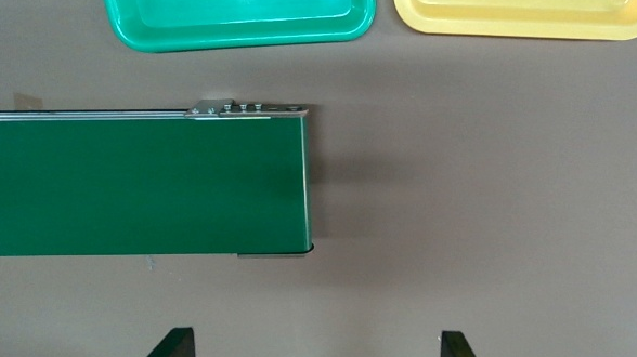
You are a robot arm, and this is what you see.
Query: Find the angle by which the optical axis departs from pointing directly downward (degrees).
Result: 24
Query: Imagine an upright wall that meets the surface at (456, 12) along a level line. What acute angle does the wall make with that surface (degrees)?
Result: 37
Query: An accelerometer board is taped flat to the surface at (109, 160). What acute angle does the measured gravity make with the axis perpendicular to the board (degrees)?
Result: 2
